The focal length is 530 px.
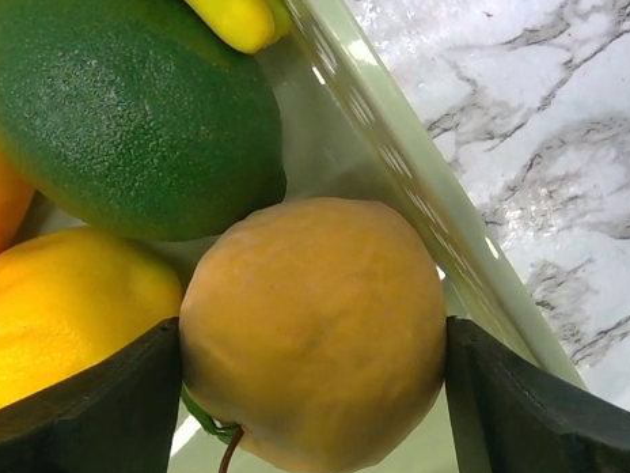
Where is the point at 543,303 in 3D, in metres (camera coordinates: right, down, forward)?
(0.084, 0.025, 0.190)

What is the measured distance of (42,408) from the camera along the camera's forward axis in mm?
86

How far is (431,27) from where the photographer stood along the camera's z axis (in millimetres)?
175

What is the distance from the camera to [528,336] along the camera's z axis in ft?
0.360

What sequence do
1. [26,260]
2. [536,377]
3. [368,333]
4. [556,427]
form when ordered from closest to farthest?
[556,427] < [536,377] < [368,333] < [26,260]

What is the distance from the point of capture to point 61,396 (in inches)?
3.63

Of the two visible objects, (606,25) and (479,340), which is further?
(606,25)

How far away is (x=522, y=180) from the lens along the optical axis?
0.597 feet

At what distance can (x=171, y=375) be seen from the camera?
0.127 metres

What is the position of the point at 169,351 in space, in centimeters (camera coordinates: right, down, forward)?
(-3.4, 2.7, 12.5)

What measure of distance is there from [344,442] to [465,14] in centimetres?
13.8

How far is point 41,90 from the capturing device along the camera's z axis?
4.87 inches

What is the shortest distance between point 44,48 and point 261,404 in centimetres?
9.2

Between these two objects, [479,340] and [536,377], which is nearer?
[536,377]

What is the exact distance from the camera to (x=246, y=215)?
0.483 ft

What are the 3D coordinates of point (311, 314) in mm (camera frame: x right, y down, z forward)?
(-1, 17, 115)

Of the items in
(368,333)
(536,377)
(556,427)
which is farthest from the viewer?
(368,333)

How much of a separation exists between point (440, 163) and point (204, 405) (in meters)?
0.079

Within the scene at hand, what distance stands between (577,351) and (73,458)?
0.176 m

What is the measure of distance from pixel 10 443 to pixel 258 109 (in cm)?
9.5

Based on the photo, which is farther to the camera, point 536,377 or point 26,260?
point 26,260

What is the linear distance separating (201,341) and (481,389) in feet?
0.206

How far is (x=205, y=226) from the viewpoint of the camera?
0.470 ft
